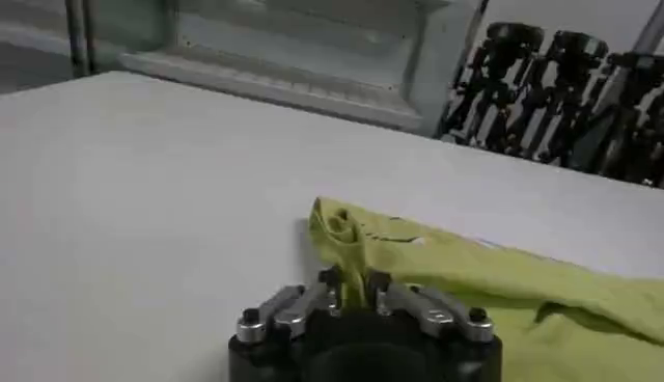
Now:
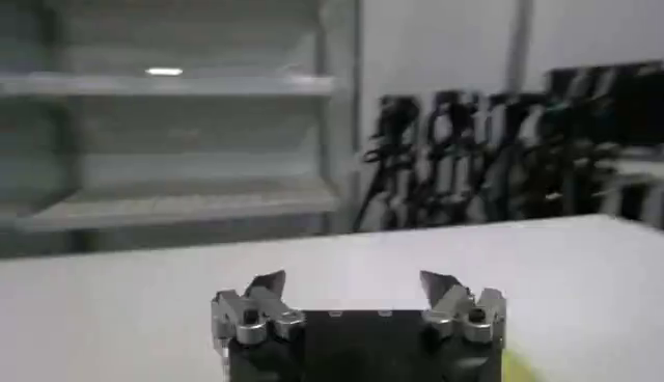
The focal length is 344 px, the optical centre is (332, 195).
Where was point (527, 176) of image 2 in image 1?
[621, 156]
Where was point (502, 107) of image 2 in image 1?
[623, 70]
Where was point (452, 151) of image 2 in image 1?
[550, 104]
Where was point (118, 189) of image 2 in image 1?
[204, 54]
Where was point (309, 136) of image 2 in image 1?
[402, 49]
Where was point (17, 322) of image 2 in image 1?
[149, 118]
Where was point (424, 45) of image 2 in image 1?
out of view
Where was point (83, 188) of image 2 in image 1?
[174, 44]
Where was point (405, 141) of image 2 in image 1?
[506, 78]
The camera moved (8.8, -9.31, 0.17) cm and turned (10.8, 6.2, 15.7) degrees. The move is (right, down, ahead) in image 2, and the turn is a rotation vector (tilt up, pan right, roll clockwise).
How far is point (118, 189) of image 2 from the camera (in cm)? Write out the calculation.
Match in image 1: (204, 54)
Lens distortion: small
With the camera's turn undone = (204, 54) rotated by (-10.8, -6.2, -15.7) degrees = (142, 163)
Disparity in y = 163 - 189 = -26 px
Pixels from centre = 163 - 195 = -32 px
Depth = (focal length * move down - pixels from centre * move ahead) / disparity = (344 * (-9.31) - (-32) * 0.17) / (-26) = (-3202.64 - (-5.44)) / (-26) = -3197.2 / (-26) = 123.0 cm
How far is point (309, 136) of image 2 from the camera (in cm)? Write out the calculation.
Match in image 1: (402, 49)
Lens distortion: small
With the camera's turn undone = (402, 49) rotated by (-10.8, -6.2, -15.7) degrees = (331, 114)
Disparity in x = 331 - 309 = 22 px
Pixels from centre = 331 - 332 = -1 px
Depth = (focal length * move right - pixels from centre * move ahead) / disparity = (344 * 8.8 - (-1) * 0.17) / 22 = (3027.2 - (-0.17)) / 22 = 3027.37 / 22 = 137.6 cm
